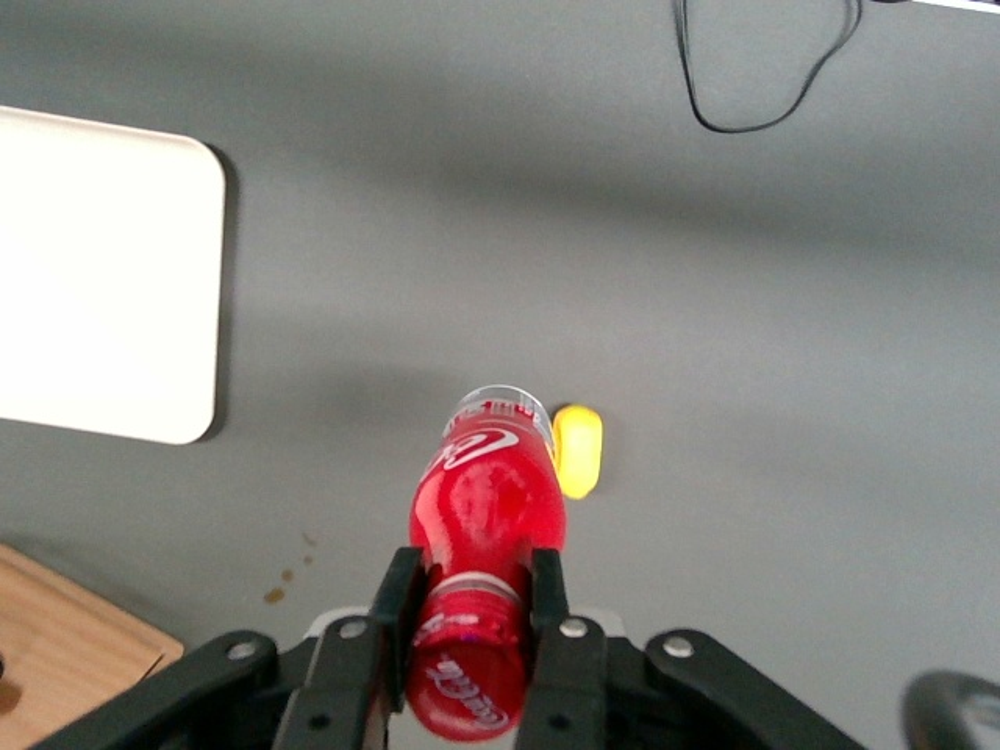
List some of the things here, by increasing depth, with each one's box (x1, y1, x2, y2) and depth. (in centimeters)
- yellow plastic object: [553, 405, 603, 500], 50.7 cm
- white rectangular tray: [0, 108, 225, 444], 51.5 cm
- wooden board: [0, 545, 183, 750], 52.6 cm

